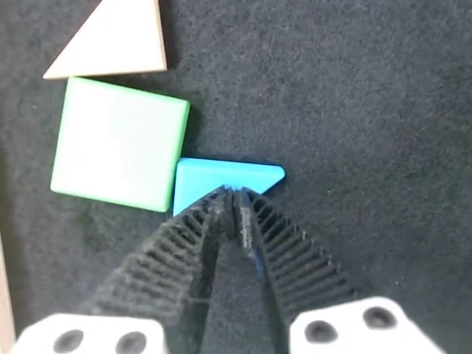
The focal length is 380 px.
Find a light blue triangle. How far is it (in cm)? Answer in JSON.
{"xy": [219, 180], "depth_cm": 12.6}
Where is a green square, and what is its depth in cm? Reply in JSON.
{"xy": [120, 142], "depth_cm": 11.8}
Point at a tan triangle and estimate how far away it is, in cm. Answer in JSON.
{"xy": [118, 32], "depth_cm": 11.7}
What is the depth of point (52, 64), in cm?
12.3
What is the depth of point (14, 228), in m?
0.129
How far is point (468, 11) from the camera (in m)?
0.130
